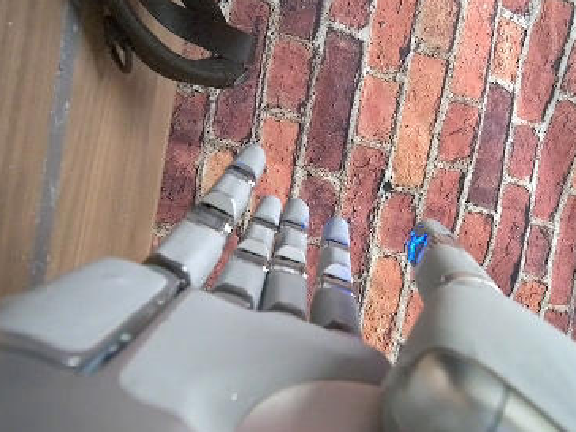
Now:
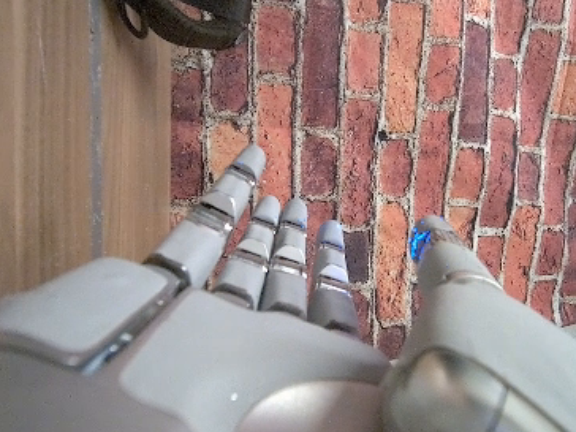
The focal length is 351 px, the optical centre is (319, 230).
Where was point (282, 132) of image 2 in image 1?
[282, 168]
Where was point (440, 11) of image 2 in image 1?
[464, 69]
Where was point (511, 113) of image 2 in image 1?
[527, 182]
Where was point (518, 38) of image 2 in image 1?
[543, 107]
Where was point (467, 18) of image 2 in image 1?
[491, 79]
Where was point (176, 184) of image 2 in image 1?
[164, 207]
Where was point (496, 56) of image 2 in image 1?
[517, 122]
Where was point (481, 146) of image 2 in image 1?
[491, 212]
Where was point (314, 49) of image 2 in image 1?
[327, 90]
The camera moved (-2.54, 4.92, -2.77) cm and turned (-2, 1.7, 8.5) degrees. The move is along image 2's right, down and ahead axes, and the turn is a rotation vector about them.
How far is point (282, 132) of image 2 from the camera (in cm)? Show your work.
Same point in image 1: (282, 168)
Lens distortion: small, but non-square pixels can throw off triangulation
Depth: about 55.0 cm
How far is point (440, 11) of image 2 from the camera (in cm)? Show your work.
Same point in image 1: (464, 69)
Lens distortion: small, but non-square pixels can throw off triangulation
Depth: about 57.2 cm
